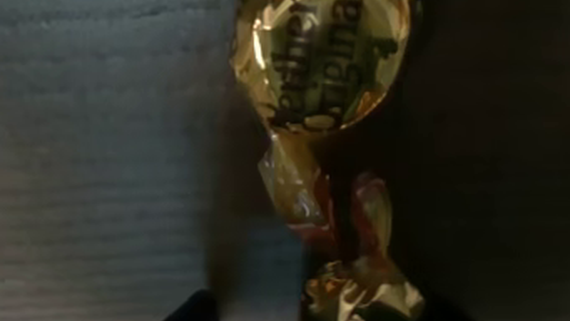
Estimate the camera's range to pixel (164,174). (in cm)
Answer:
9.0
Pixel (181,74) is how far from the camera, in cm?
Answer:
8.1
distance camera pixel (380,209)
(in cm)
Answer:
8.1
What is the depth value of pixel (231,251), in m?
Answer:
0.098
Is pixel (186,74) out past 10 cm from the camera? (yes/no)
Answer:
no
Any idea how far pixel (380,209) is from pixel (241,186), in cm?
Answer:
2.3
